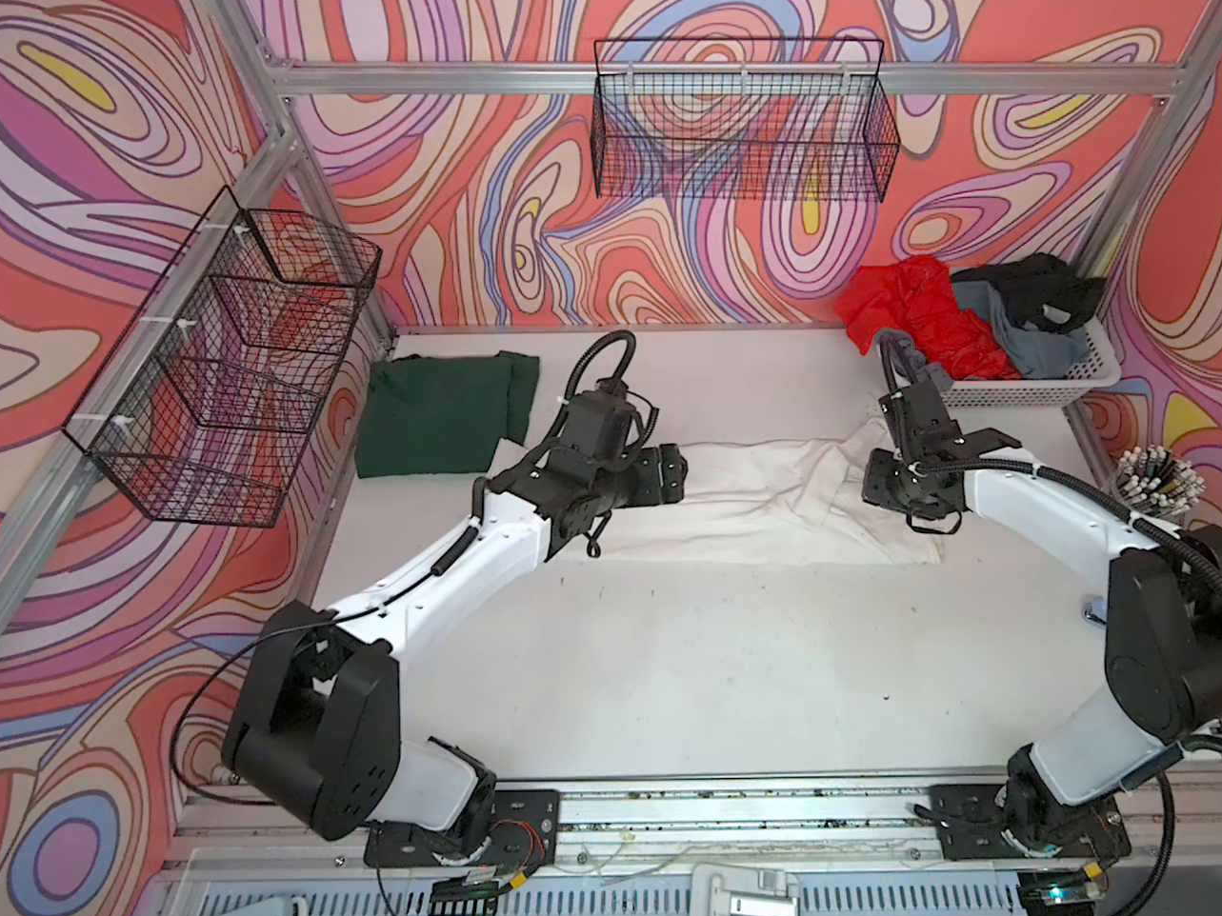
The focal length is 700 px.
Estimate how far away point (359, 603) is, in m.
0.467
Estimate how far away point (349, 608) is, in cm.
46.1
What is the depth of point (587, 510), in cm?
63.9
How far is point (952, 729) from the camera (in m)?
0.825
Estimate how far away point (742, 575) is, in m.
0.944
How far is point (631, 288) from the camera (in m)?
1.226
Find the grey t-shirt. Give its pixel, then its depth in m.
(1033, 352), 1.076 m
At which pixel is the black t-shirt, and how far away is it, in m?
(1046, 294), 1.136 m
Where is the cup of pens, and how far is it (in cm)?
(1155, 481), 81.7 cm
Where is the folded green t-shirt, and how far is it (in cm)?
(410, 423), 108.7 cm
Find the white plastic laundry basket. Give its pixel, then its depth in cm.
(995, 364), 109.4 cm
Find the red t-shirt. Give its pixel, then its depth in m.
(916, 299), 1.180 m
